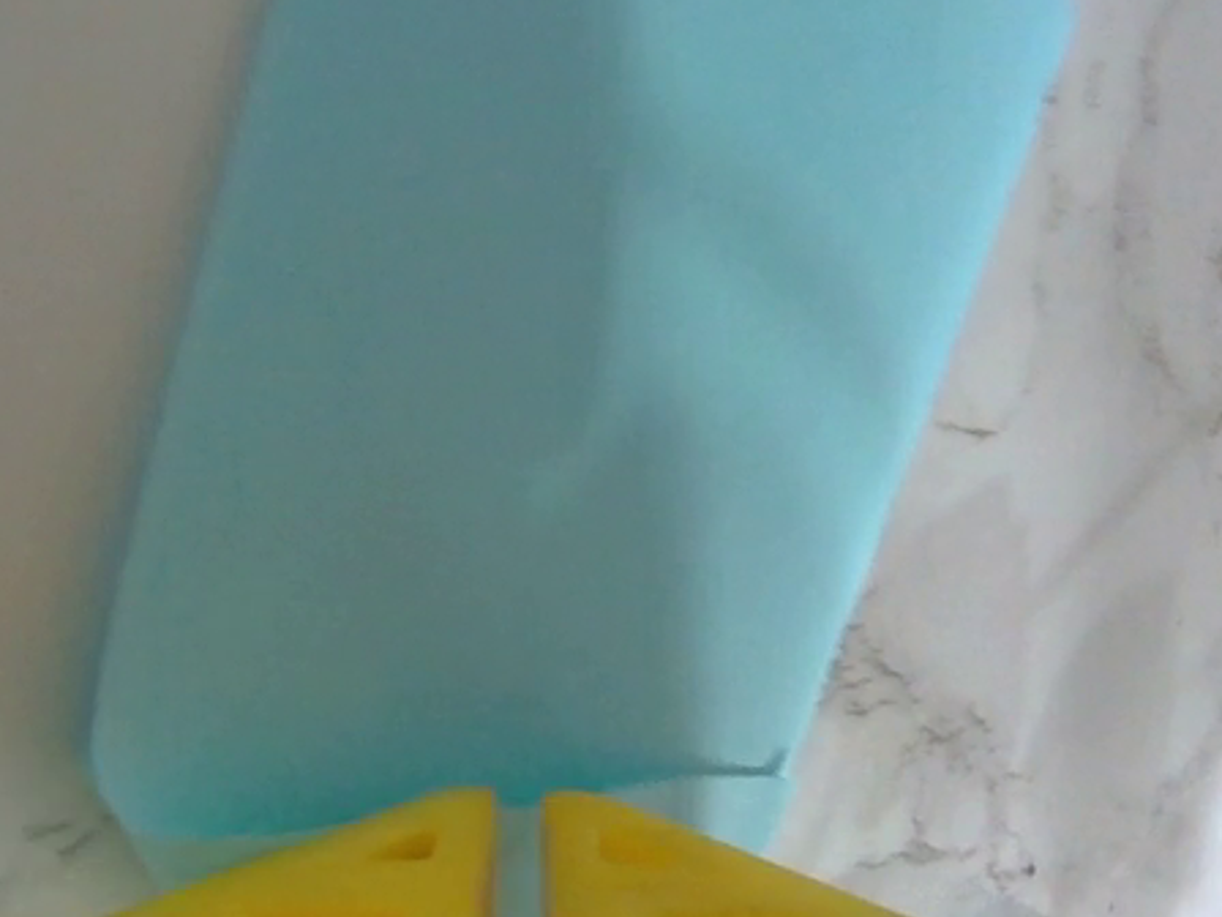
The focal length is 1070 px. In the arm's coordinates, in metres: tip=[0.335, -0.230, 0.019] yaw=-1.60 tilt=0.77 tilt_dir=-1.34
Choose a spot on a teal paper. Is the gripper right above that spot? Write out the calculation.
Teal paper: at (626, 162)
Spot straight below the gripper: (455, 802)
Offset right in the image ≈ 0.019 m
Offset up in the image ≈ 0.058 m
Image right, in the arm's axes = (cos(yaw), sin(yaw)) = (cos(-1.60), sin(-1.60)) = (-0.029, -1.000)
Image up, in the arm's axes = (-sin(yaw), cos(yaw)) = (1.000, -0.029)
Move = offset right × image right + offset up × image up = 0.019 × (-0.029, -1.000) + 0.058 × (1.000, -0.029) = (0.057, -0.021) m
Target = tip + move = (0.335, -0.230) + (0.057, -0.021) = (0.392, -0.251) m
Distance to move = √(0.057² + (-0.021)²) = 0.061 m
Lined up (within 0.02 m)? 0.061 ≥ 0.02, so no
